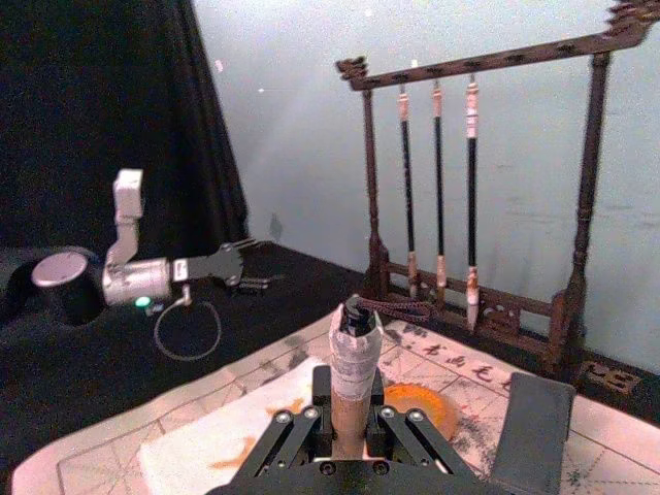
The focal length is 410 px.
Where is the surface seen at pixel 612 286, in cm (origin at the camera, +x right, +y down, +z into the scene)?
(32.2, 4.3, 45.6)

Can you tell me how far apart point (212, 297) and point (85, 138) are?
0.50 m

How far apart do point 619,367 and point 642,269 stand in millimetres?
116

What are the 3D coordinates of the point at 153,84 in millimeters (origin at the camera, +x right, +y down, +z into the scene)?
(-434, -408, 1002)

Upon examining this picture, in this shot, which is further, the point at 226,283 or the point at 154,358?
the point at 154,358

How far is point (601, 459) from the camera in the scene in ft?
1.15

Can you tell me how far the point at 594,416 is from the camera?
393 millimetres

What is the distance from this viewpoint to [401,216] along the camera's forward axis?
68.5cm

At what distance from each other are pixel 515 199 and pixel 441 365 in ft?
0.76

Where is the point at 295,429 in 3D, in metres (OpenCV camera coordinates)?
(-0.010, 0.057, 0.127)

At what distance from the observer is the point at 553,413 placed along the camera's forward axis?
1.062ft

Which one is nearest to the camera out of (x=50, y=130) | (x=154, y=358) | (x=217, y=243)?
(x=154, y=358)

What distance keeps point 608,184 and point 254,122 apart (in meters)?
0.76

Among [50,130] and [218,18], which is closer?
[50,130]

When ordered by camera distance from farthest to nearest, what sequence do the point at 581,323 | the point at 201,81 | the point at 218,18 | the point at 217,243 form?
the point at 217,243
the point at 201,81
the point at 218,18
the point at 581,323

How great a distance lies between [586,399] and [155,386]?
513 millimetres

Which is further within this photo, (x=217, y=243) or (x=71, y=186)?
(x=217, y=243)

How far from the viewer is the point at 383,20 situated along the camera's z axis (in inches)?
23.27

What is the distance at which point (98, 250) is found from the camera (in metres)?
0.98

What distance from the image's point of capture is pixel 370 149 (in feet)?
1.69

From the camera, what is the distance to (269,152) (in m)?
0.96

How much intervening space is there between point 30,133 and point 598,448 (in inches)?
43.45

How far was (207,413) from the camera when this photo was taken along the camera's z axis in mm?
474
